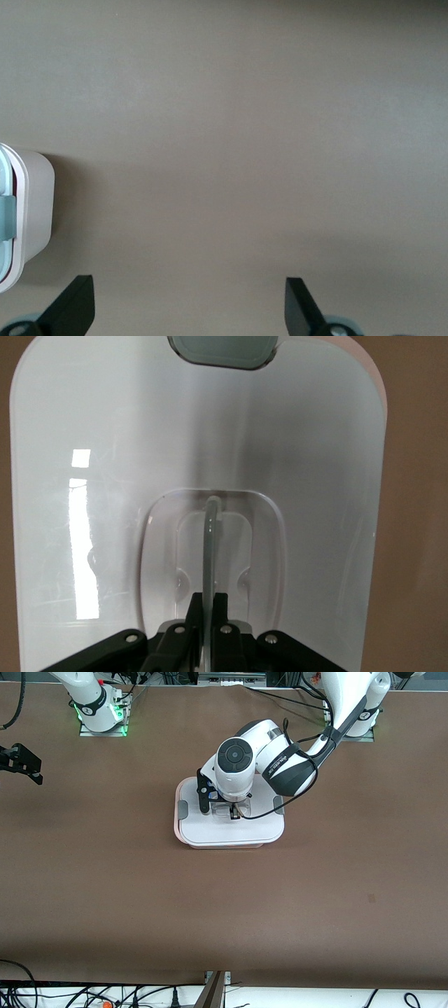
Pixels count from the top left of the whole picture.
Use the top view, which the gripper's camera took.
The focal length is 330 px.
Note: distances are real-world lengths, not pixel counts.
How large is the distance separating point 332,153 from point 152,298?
436mm

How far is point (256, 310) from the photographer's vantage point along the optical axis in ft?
2.039

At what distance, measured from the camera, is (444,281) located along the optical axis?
0.617 m

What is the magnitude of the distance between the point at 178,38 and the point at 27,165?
33.2cm

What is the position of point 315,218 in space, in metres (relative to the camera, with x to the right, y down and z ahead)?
(0.170, 0.093, 0.610)

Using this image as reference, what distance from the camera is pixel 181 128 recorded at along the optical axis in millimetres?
598

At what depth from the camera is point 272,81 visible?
1.942ft

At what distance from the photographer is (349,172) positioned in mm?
604

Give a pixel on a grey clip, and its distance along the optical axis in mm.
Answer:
(0,216), 451 mm

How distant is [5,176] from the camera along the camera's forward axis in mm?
456

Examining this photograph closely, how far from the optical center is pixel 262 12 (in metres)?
0.583

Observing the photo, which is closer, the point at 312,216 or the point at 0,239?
the point at 0,239

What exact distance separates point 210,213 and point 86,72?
34.7 centimetres

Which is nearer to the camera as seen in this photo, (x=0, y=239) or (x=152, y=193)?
(x=0, y=239)

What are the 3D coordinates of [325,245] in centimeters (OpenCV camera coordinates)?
(19.0, 14.4, 61.3)

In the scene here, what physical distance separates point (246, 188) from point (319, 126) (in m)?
0.173

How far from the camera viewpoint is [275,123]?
0.597 metres

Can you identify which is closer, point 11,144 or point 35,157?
point 35,157
